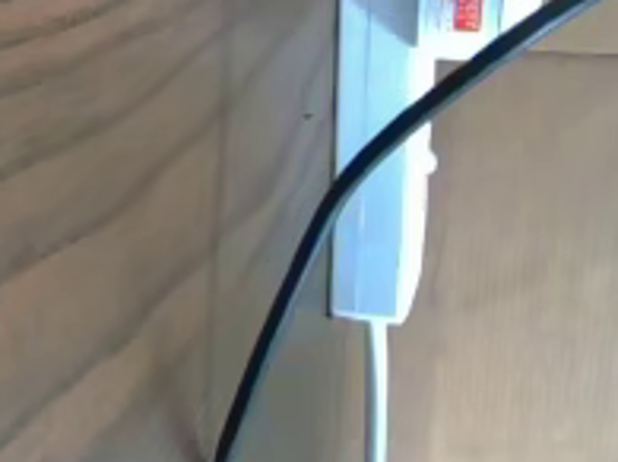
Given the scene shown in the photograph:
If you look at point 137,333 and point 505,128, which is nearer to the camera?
point 137,333

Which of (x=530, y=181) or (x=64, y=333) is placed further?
(x=530, y=181)

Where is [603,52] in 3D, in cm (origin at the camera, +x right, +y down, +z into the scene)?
(19.3, -12.3, 76.7)

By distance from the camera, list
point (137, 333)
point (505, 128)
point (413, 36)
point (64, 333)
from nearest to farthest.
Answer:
point (64, 333) < point (137, 333) < point (413, 36) < point (505, 128)

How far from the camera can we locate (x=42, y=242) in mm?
153

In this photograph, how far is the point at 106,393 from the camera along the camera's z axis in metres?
0.185

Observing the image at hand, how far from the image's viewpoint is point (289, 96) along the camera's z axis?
0.970ft

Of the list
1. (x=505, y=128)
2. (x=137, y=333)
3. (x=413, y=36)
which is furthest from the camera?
(x=505, y=128)

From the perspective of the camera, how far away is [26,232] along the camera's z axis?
148 millimetres

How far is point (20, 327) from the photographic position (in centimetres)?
14.9

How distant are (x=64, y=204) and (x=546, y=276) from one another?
70.6cm

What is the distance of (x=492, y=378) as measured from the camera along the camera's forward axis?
875mm

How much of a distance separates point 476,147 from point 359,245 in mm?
456

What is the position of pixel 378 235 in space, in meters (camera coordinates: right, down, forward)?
(0.022, 0.001, 0.372)

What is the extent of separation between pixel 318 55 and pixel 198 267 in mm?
116

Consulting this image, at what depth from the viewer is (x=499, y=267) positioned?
2.762 feet

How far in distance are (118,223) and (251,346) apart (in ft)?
0.361

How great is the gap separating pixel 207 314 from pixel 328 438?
0.188m

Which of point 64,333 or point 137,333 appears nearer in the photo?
point 64,333

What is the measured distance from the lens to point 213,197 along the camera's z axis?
23.6 cm

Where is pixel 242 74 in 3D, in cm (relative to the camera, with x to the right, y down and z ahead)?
(-1.6, -3.7, 24.8)

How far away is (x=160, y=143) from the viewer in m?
0.199

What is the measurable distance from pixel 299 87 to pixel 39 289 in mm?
166
